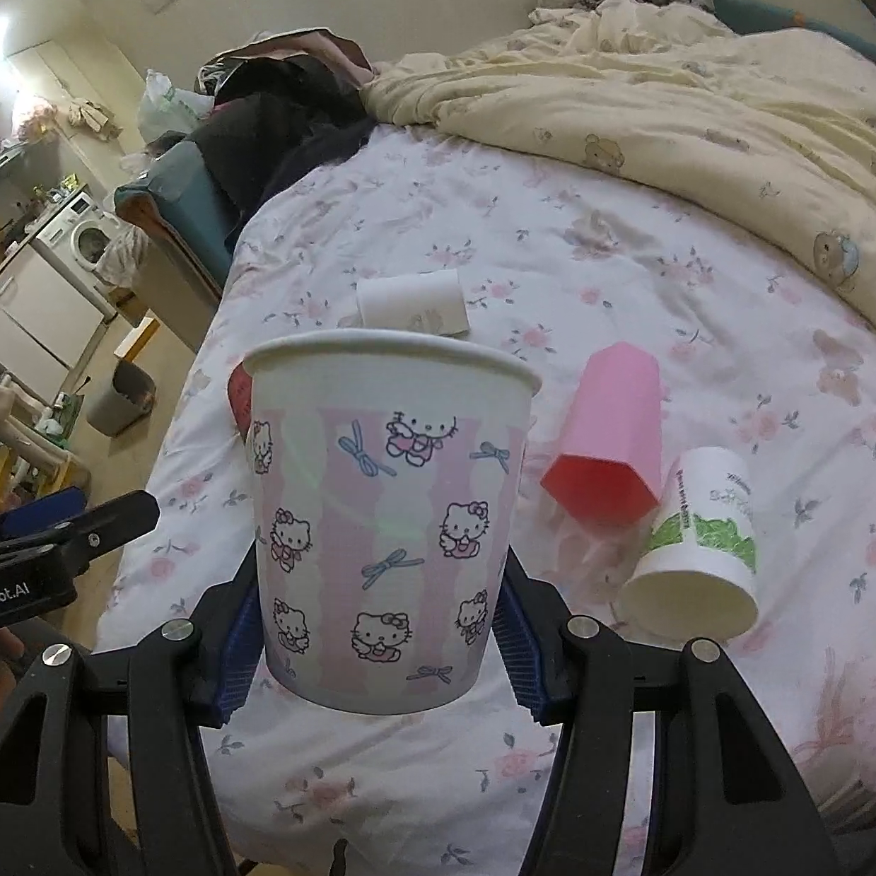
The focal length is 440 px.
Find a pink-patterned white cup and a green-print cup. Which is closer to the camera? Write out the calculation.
Pink-patterned white cup: at (387, 440), depth: about 7.5 cm
Green-print cup: at (689, 587), depth: about 14.2 cm
Compare the depths: 7.5 < 14.2
Answer: pink-patterned white cup
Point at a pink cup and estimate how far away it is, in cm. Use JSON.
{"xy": [603, 476], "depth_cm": 19.6}
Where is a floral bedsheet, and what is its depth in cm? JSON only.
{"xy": [572, 259], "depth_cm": 35.9}
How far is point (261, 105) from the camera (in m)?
0.74
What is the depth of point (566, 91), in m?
0.40
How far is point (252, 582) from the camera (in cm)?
9.5
